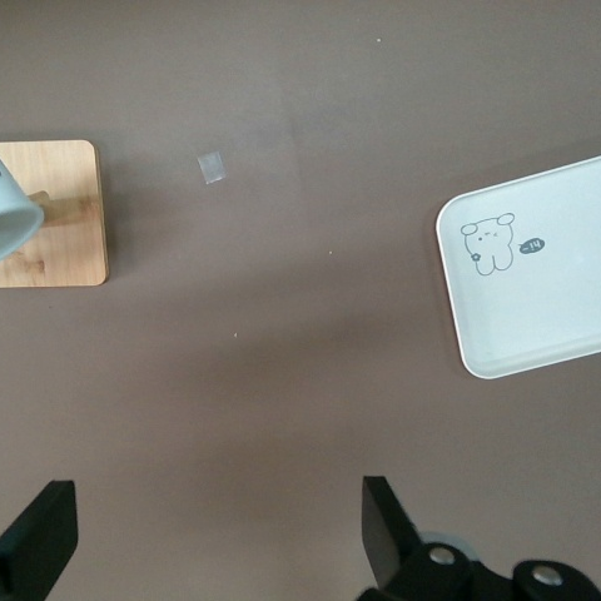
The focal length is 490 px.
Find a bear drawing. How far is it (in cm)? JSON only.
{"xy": [490, 237], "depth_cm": 53.9}
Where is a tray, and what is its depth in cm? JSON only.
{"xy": [545, 251], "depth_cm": 54.1}
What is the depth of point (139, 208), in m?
0.542
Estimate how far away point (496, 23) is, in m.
0.492
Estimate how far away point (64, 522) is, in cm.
14.1
